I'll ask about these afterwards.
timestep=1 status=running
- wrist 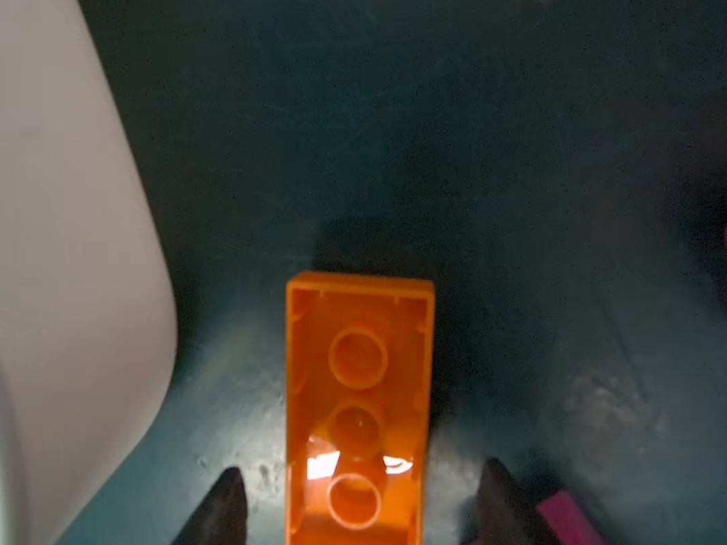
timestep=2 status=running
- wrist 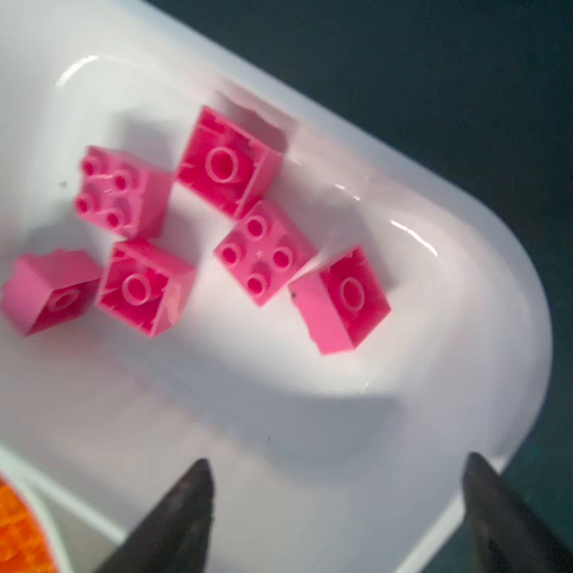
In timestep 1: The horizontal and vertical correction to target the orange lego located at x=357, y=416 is 0.2 cm right and 0.4 cm up.
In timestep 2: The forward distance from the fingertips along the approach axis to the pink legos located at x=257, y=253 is 7.0 cm.
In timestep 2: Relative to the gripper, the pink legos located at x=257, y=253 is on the left.
